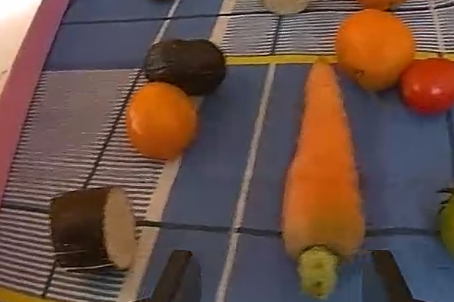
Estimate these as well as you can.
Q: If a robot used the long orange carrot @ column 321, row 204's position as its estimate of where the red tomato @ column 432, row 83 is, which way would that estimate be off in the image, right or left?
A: left
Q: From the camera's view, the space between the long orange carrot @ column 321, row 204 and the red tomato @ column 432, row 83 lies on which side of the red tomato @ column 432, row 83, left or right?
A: left
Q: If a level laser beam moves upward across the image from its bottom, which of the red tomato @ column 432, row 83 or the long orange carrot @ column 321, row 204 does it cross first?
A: the long orange carrot
